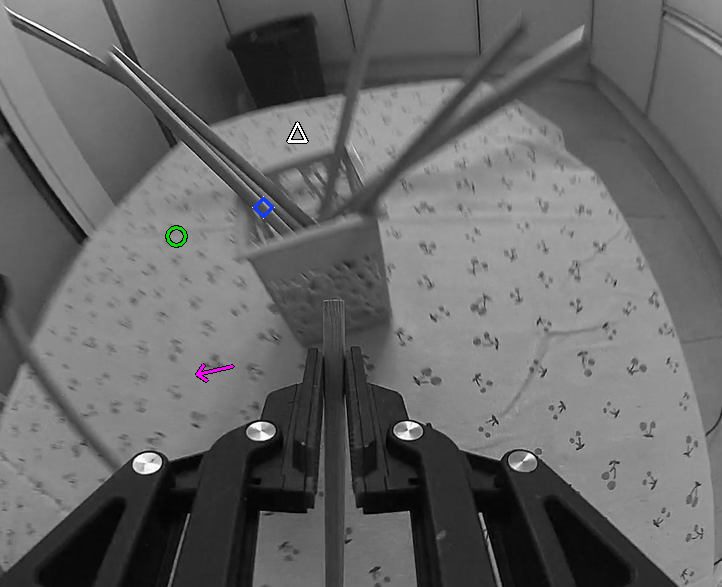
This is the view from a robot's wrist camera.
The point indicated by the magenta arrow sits 25.0 centimeters from the camera.
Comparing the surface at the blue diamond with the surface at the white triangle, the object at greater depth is the surface at the white triangle.
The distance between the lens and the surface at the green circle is 35.1 centimeters.
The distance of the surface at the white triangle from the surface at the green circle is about 19.8 centimeters.
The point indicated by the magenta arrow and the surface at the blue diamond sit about 13.8 centimeters from each other.
